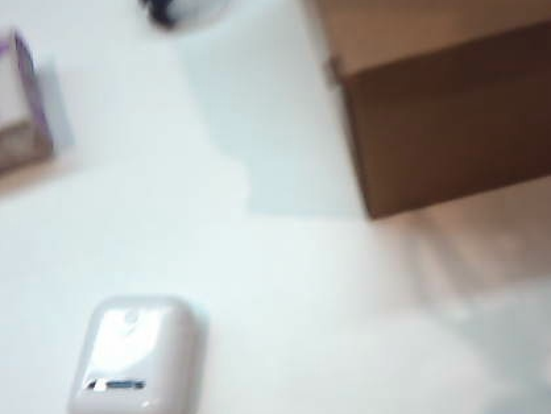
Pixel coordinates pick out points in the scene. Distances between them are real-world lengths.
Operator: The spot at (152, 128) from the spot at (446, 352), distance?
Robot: around 7.6 inches
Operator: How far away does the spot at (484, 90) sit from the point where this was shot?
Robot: around 8.3 inches
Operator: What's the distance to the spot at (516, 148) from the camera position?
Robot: around 9.4 inches
